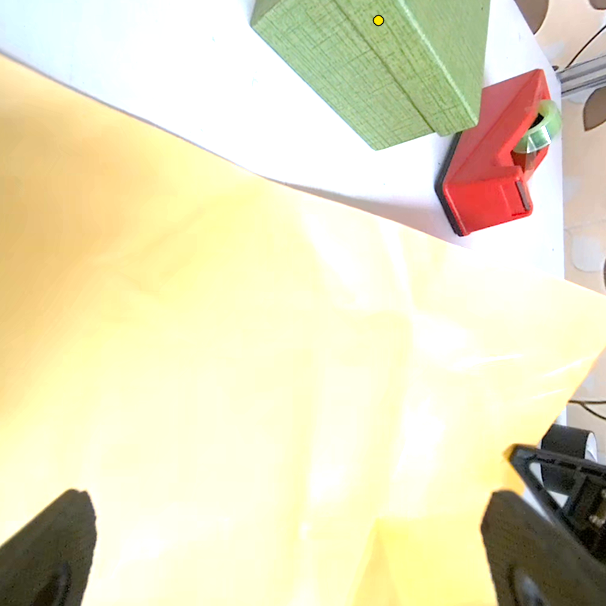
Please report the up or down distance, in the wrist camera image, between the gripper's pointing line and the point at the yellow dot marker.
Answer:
10.9 centimetres up
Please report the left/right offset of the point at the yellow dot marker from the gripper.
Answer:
4.6 centimetres right
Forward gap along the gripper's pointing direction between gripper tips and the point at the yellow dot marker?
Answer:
about 17.1 centimetres
